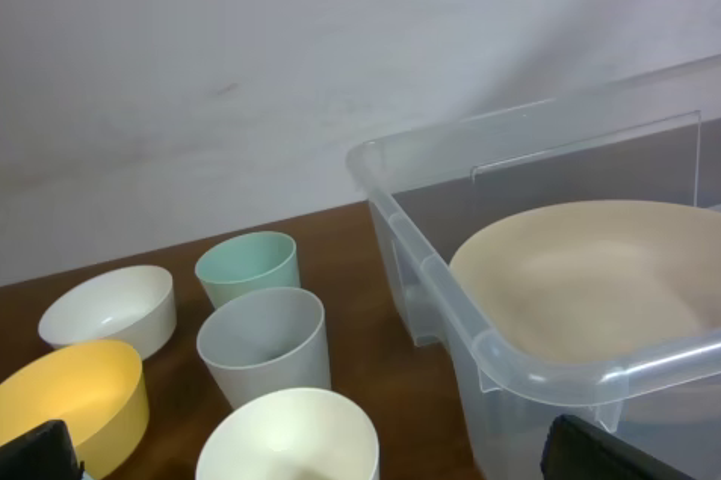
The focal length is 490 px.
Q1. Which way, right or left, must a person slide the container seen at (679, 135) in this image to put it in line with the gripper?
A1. left

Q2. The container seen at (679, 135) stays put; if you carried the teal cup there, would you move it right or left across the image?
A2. right

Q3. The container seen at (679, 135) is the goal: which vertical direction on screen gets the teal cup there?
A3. up

